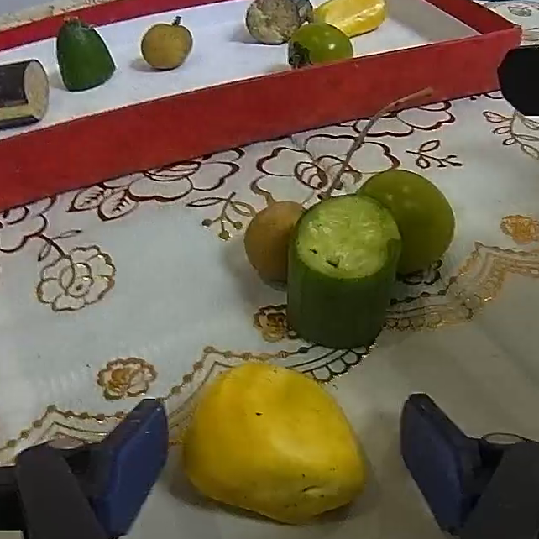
Sorting items by how far they are from the camera, closest first, does the green avocado-shaped fruit at <86, 65> come after the yellow fruit at <269, 444>? yes
If the camera pans right, will the green avocado-shaped fruit at <86, 65> drift toward the middle of the frame? no
If the yellow fruit at <269, 444> tows the green avocado-shaped fruit at <86, 65> behind it, which way is the pair heading in the image, left or right? right
If the true camera distance of the yellow fruit at <269, 444> were mistakenly recorded as the distance of the green avocado-shaped fruit at <86, 65>, would the recorded value for the green avocado-shaped fruit at <86, 65> be too low or too high? too low
